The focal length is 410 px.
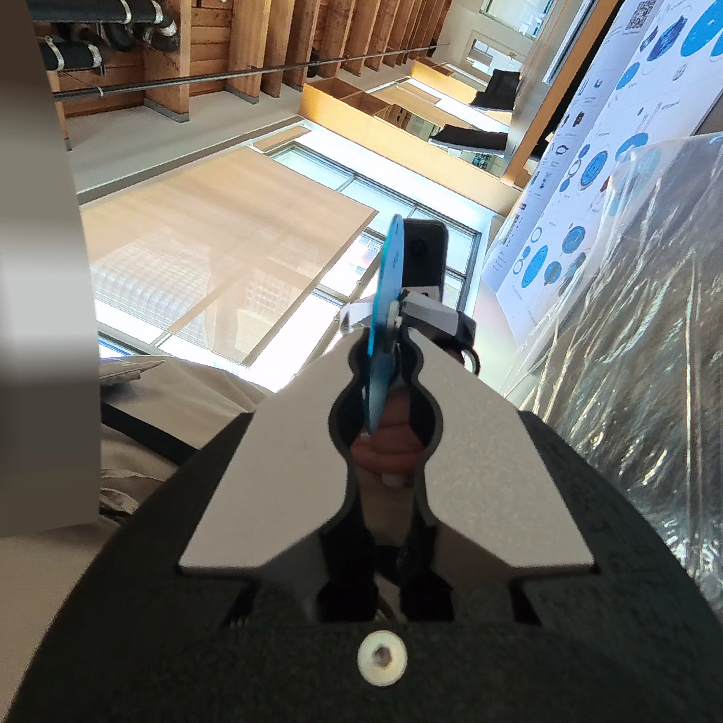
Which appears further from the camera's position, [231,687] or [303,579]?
[303,579]

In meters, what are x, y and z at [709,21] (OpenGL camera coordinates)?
(0.202, 0.196, -0.230)

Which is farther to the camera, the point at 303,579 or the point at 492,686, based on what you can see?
the point at 303,579

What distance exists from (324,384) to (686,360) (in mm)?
119

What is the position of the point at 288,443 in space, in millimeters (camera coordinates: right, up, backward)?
(-15, -17, -87)

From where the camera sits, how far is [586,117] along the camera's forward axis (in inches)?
14.88

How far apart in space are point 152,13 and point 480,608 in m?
3.709

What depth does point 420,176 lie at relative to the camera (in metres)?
4.756

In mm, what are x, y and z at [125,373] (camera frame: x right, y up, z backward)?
(-177, -10, -324)

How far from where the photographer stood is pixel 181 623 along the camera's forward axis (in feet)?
0.189

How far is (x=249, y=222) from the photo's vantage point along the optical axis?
3.099 meters

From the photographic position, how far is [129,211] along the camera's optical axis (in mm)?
2720

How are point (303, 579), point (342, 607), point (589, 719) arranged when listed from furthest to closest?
1. point (342, 607)
2. point (303, 579)
3. point (589, 719)

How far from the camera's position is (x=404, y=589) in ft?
0.804

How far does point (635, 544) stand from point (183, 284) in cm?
270.6

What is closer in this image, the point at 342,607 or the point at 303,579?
the point at 303,579

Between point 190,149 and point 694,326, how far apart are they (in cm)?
389.2

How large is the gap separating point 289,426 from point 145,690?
0.051m

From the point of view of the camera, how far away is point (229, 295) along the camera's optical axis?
257.3cm

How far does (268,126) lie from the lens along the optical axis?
4.228 meters

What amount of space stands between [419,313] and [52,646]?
0.161 meters

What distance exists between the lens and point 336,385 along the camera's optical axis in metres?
0.104

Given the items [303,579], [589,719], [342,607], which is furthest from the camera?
[342,607]
